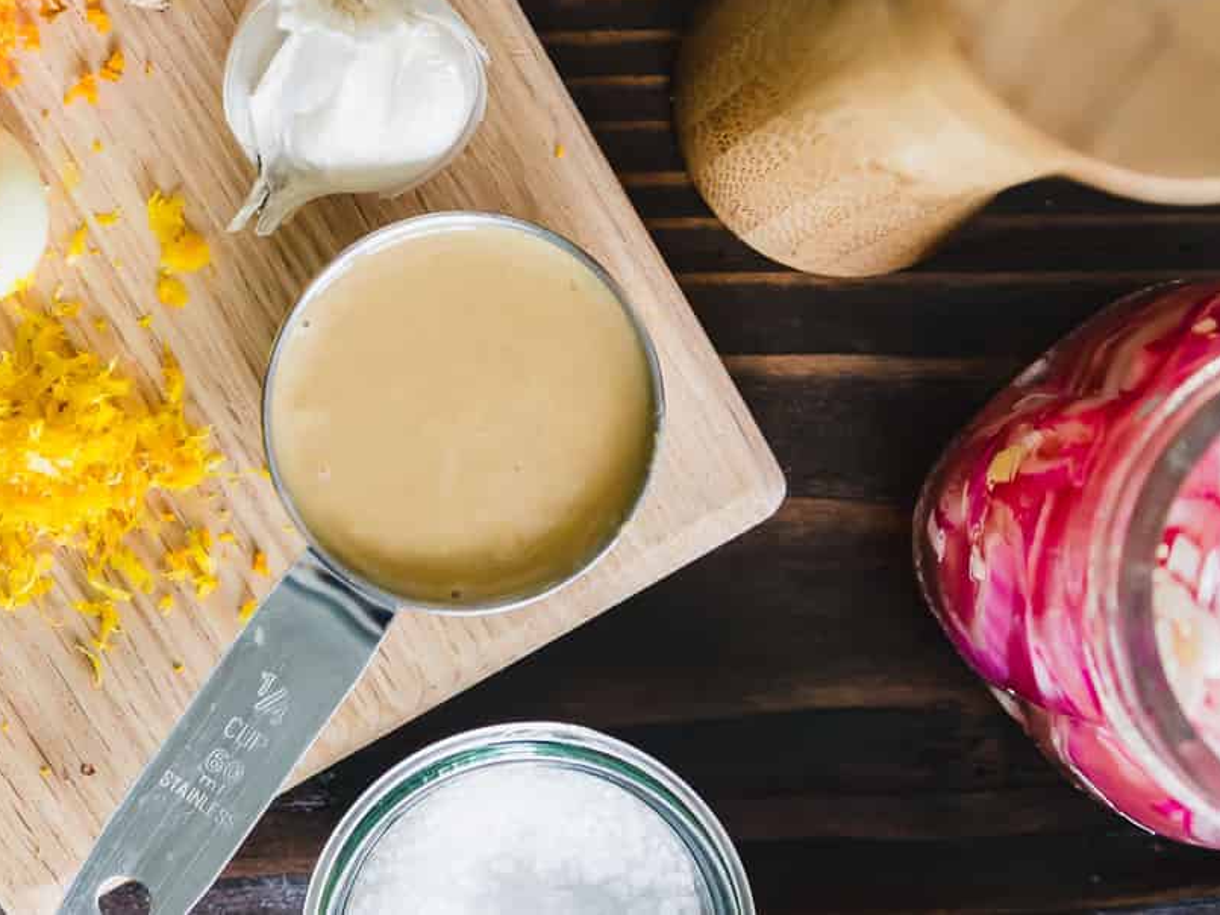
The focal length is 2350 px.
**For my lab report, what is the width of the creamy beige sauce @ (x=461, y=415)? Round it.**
6 cm

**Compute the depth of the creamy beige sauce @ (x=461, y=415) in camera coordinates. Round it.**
35 cm

